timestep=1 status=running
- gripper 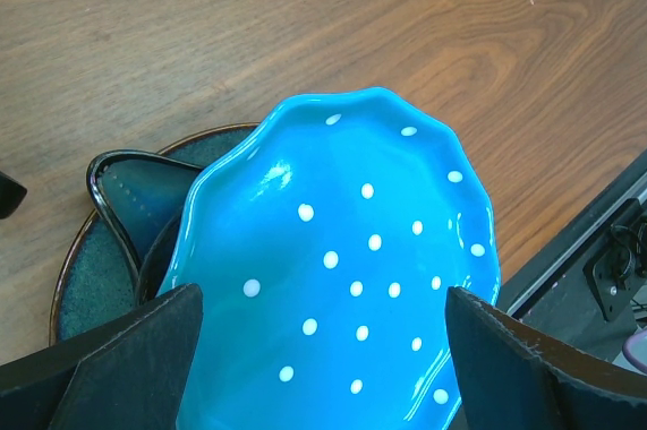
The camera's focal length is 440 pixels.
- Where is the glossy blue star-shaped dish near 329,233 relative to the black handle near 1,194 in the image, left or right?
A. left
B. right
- B
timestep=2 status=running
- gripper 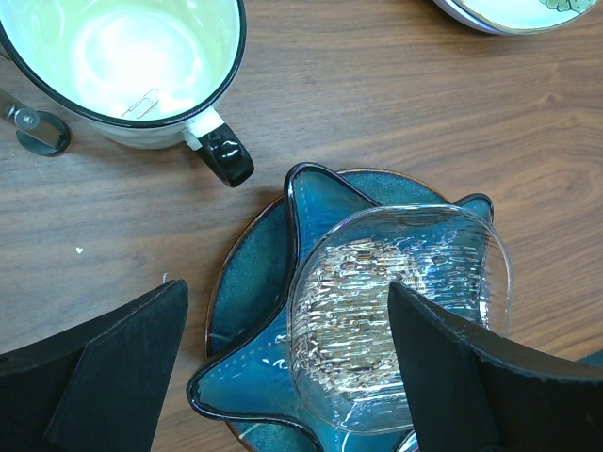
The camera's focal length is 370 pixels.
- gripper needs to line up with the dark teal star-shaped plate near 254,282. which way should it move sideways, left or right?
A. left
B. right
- A
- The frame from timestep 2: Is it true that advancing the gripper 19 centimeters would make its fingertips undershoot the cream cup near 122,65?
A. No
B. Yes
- A
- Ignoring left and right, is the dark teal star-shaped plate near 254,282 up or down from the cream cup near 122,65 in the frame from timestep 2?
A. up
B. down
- B
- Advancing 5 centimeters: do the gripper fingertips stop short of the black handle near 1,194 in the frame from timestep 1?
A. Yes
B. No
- B
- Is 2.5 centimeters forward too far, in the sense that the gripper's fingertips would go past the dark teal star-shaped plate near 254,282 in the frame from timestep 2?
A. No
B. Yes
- A
